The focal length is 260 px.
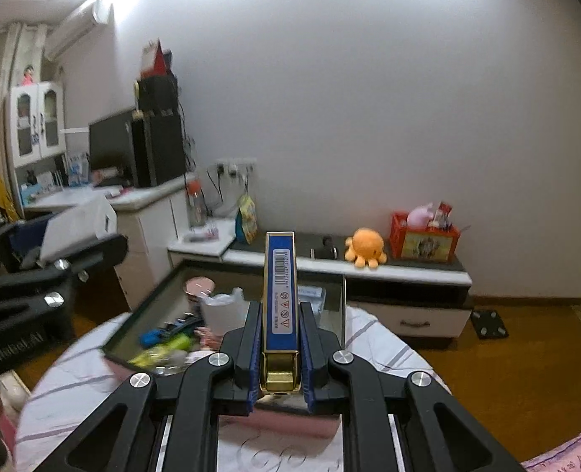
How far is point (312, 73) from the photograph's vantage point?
1.06 m

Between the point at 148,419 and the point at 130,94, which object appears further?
the point at 130,94

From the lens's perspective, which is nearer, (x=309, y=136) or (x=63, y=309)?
(x=63, y=309)

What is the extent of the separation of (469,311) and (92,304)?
221.6 centimetres

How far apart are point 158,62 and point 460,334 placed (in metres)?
2.12

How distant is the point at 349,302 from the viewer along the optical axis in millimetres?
1052

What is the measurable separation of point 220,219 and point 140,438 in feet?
4.76

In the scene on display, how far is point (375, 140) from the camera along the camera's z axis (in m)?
1.14

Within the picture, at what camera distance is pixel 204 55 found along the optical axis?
3.603ft

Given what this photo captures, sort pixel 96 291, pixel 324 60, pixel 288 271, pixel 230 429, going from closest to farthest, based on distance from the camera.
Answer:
pixel 288 271 → pixel 230 429 → pixel 324 60 → pixel 96 291

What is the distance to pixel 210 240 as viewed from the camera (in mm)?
1218

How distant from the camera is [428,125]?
105.1cm

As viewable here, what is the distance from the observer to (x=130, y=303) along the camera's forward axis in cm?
119.5

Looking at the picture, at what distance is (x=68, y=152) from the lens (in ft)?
5.04

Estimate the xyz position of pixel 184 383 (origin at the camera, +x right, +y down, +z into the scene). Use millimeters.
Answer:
(-30, 42, 61)

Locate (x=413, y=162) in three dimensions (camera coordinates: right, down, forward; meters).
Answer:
(0.610, -0.368, 1.141)

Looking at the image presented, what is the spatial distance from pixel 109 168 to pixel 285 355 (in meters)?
1.73

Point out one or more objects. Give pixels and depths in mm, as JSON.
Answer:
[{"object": "red crate", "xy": [426, 239], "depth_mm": 1067}, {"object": "low cabinet", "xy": [388, 273], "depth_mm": 1020}, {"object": "striped white cloth", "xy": [380, 348], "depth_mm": 306}, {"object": "charger", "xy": [78, 227], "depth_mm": 115}]
